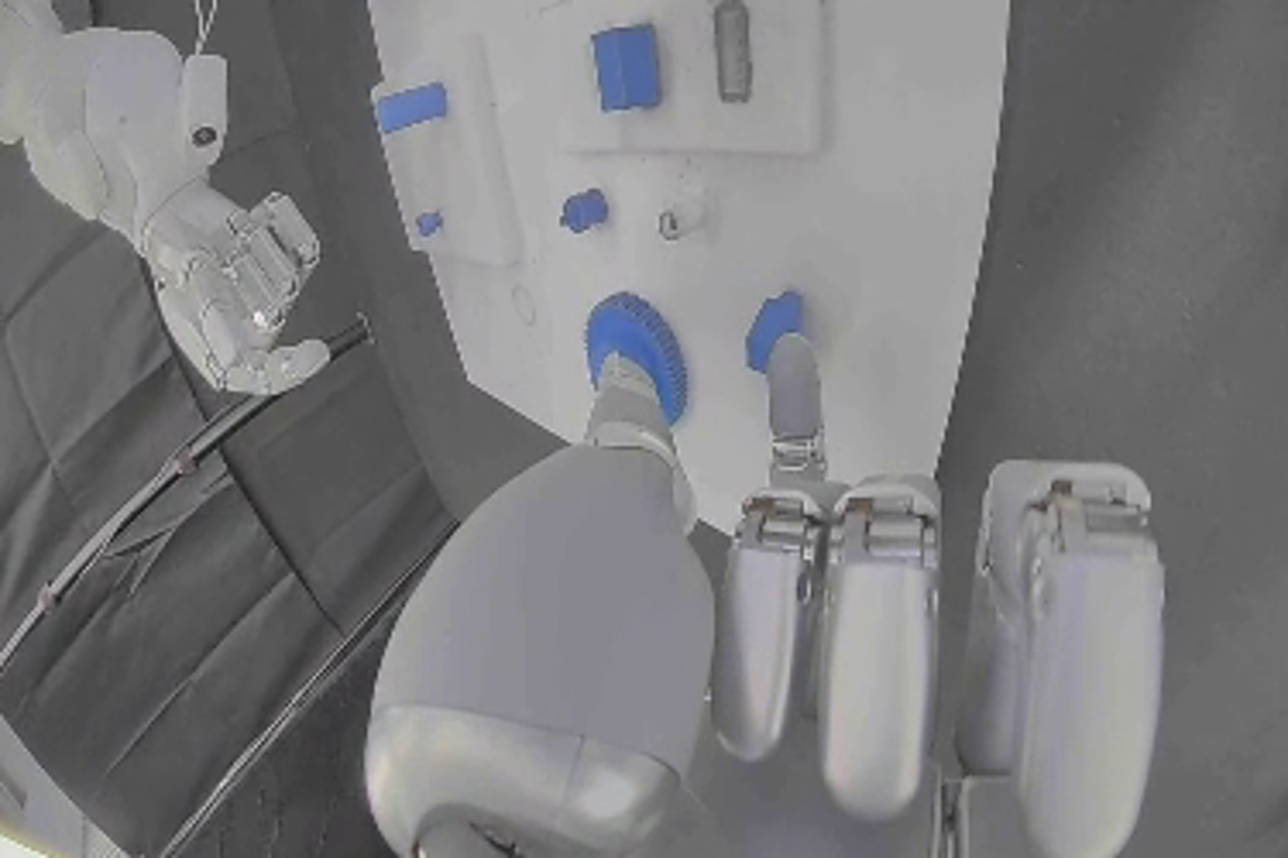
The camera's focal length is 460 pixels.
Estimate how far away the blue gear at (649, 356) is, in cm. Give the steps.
True size ≈ 5.2 cm
Edges: (588, 325), (686, 376)
Size in pixels = √((686 − 588)² + (376 − 325)²) = 110 px
Depth = focal length × true size ÷ size in pixels = 460 × 5.2 ÷ 110 = 21.7 cm
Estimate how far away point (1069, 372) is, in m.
0.114
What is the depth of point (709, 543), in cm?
26.6
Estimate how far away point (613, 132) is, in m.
0.166
